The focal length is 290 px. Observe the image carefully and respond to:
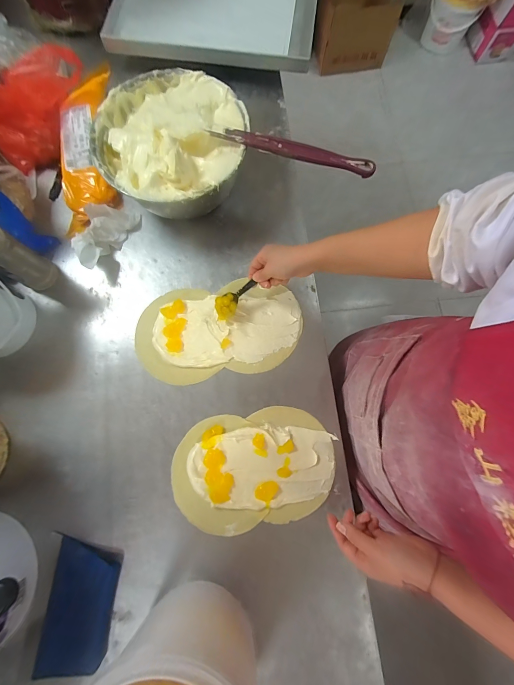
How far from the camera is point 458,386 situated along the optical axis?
0.817 ft

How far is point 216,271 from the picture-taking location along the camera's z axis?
55.2cm

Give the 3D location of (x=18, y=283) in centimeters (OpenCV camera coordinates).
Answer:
(-43.0, -10.6, 52.1)

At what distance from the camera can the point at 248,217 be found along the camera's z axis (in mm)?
591

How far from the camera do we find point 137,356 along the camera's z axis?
518 mm

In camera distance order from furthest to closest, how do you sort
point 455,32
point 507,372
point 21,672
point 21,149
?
point 455,32
point 21,149
point 21,672
point 507,372

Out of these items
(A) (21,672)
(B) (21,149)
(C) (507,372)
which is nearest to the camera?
(C) (507,372)

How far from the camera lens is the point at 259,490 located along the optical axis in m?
0.466

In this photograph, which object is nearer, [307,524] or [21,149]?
[307,524]

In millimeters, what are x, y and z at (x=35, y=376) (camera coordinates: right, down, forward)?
(-379, 58, 495)

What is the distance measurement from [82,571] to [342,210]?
157.6 cm

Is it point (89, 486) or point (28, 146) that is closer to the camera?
point (89, 486)

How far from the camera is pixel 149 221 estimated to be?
57.0cm

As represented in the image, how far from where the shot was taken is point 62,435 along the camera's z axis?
0.479 m

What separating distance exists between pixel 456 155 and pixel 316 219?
0.769 meters

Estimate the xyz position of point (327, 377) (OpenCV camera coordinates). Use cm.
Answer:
(12.9, 6.4, 52.7)

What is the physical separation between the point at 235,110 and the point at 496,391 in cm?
56.2

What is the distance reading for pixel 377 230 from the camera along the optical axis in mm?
377

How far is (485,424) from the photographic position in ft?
0.724

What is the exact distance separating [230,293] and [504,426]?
39.7 cm

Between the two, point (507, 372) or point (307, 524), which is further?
point (307, 524)

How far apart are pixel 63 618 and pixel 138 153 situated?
70.2 centimetres

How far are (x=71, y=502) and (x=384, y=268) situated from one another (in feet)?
1.959
